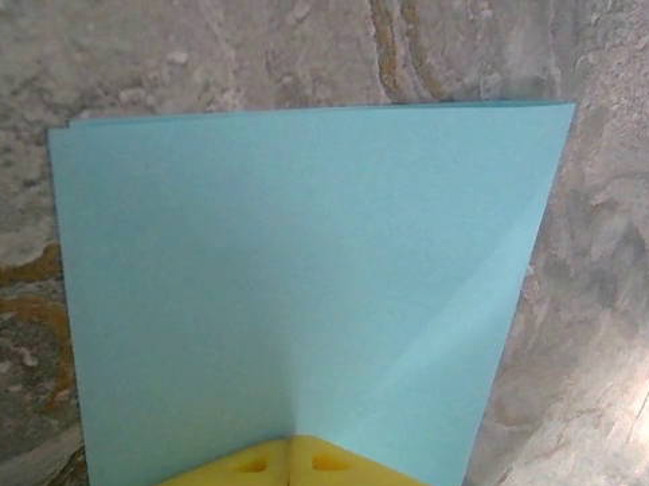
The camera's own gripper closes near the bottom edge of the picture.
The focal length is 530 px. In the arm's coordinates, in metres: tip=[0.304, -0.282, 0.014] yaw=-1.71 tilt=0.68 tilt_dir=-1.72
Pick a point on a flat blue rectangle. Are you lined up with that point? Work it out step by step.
Flat blue rectangle: at (296, 270)
Going straight down, the gripper lands at: (281, 465)
Offset right in the image ≈ 0.002 m
Offset up in the image ≈ 0.039 m
Image right, in the arm's axes = (cos(yaw), sin(yaw)) = (cos(-1.71), sin(-1.71)) = (-0.139, -0.990)
Image up, in the arm's axes = (-sin(yaw), cos(yaw)) = (0.990, -0.139)
Move = offset right × image right + offset up × image up = 0.002 × (-0.139, -0.990) + 0.039 × (0.990, -0.139) = (0.038, -0.007) m
Goal = tip + move = (0.304, -0.282) + (0.038, -0.007) = (0.342, -0.289) m
Length of the move = √(0.038² + (-0.007)²) = 0.039 m
Lined up (within 0.02 m)? 0.039 ≥ 0.02, so no
